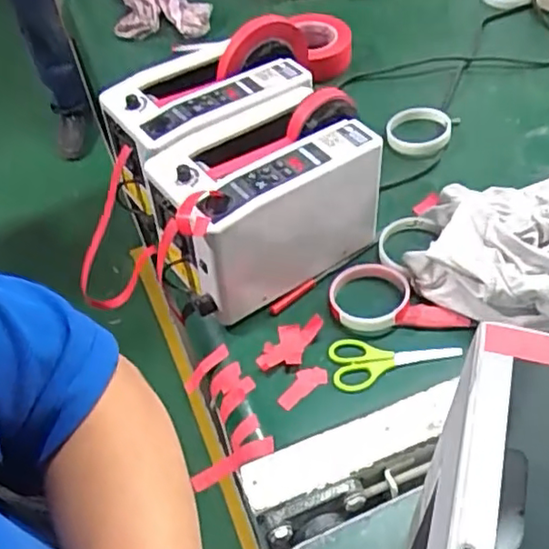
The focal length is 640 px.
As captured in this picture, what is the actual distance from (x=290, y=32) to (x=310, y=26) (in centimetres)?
18.6

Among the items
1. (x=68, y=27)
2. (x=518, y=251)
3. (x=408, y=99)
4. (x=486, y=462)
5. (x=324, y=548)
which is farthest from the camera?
(x=68, y=27)

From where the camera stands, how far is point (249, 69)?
2.381ft

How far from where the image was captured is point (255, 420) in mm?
612

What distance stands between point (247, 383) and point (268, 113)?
11.19 inches

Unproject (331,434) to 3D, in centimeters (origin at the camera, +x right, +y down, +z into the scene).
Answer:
(5.2, 14.6, 58.5)

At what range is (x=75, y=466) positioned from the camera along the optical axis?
303 millimetres

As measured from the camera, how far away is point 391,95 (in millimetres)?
970

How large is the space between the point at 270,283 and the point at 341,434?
0.17m

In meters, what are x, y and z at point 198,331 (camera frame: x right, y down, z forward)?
(-0.081, 0.061, 0.690)

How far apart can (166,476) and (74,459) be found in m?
0.04

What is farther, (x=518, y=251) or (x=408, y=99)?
(x=408, y=99)

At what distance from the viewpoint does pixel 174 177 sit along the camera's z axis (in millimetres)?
621

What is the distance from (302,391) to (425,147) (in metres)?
0.39

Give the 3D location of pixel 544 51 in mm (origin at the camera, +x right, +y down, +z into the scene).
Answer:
(417, -344, 982)

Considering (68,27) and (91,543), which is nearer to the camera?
(91,543)

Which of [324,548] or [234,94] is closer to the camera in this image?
[324,548]

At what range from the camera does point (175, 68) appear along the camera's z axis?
0.76 metres

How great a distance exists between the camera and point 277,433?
59.7 centimetres

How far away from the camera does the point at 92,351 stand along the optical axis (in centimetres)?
33.2

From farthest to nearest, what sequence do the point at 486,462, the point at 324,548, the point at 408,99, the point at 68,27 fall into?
the point at 68,27
the point at 408,99
the point at 324,548
the point at 486,462

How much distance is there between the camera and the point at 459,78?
37.91 inches

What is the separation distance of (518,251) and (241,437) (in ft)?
1.09
